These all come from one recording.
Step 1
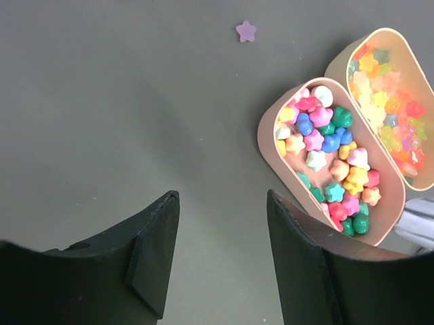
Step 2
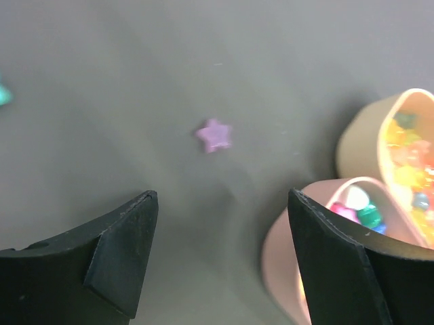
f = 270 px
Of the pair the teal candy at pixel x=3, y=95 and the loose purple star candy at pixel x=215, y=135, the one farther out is the loose purple star candy.
